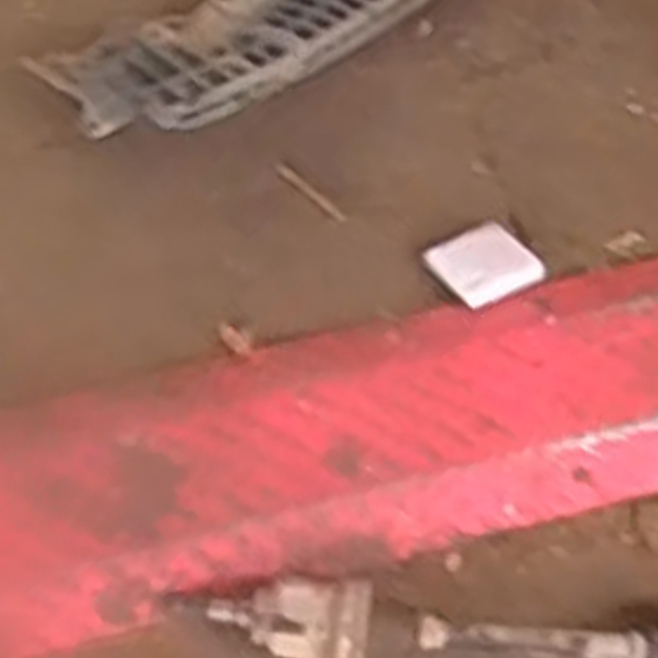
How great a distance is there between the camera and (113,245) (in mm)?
1670

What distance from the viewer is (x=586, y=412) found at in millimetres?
1493

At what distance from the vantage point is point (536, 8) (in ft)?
5.89

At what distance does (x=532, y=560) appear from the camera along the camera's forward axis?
4.825 feet

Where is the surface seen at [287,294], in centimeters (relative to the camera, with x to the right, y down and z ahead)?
(-4.7, -4.0, 164.8)

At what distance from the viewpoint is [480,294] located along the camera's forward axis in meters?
1.58

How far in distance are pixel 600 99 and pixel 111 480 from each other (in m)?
0.75

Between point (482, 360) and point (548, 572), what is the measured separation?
0.732ft

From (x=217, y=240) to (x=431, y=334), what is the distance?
0.948 feet

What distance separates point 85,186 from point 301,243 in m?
0.27

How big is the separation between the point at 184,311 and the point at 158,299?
0.03 metres

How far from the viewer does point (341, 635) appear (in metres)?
1.38

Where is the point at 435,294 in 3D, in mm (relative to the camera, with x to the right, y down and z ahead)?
(121, -39, 1626)

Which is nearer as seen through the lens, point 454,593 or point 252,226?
point 454,593

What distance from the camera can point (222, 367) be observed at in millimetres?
1531

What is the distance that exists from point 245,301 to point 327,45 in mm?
314

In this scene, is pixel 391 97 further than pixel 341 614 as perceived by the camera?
Yes

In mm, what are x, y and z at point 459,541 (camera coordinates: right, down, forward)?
(131, 211, 1468)

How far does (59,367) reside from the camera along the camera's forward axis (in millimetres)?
1640

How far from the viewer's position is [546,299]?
156.5 cm

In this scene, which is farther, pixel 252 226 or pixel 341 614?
pixel 252 226
